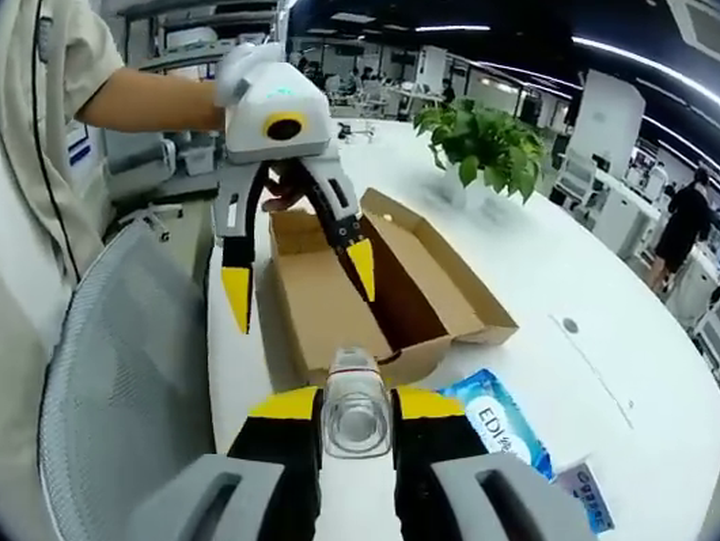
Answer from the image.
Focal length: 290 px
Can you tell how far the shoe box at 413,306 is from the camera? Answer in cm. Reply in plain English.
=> The camera is separated from the shoe box at 413,306 by 34.7 cm.
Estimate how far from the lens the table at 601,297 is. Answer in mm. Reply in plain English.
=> The distance between the lens and the table at 601,297 is 515 mm.
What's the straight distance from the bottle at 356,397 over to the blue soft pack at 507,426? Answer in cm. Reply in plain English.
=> The direct distance between the bottle at 356,397 and the blue soft pack at 507,426 works out to 25.3 cm.
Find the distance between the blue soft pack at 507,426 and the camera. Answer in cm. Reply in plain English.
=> From the lens, the blue soft pack at 507,426 is about 25.2 cm away.
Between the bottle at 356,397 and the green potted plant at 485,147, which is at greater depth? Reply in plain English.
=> Ranking the bottle at 356,397 and the green potted plant at 485,147 by depth, the farther comes out as the green potted plant.
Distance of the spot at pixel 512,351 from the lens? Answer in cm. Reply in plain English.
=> The spot at pixel 512,351 has a depth from the camera of 38.4 cm.
